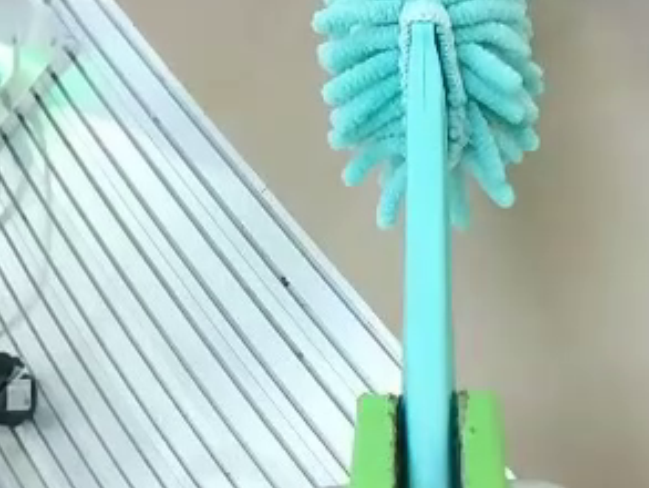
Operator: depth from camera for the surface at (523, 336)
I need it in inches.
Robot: 17in
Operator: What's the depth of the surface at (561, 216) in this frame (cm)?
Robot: 44cm
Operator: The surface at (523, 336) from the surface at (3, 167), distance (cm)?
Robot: 61cm
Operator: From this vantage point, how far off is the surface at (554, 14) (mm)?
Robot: 459mm
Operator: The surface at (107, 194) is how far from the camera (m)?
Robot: 0.75m
